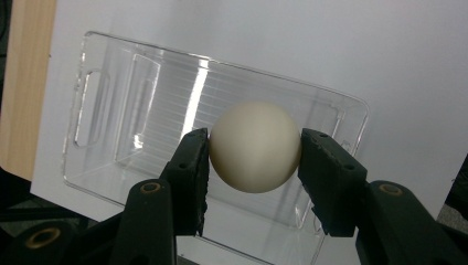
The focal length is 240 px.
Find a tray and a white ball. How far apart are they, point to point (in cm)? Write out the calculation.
Tray: pixel (99, 61), depth ≈ 32.1 cm
White ball: pixel (255, 146), depth ≈ 8.3 cm
Gap across the image ≈ 21.4 cm
Depth gap = 32.1 - 8.3 = 23.8 cm
Total distance = √(gap across the image² + depth gap²) = √(21.4² + 23.8²) = 32.0 cm
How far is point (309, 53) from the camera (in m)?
0.262
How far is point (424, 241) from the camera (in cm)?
4.9
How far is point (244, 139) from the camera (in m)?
0.084
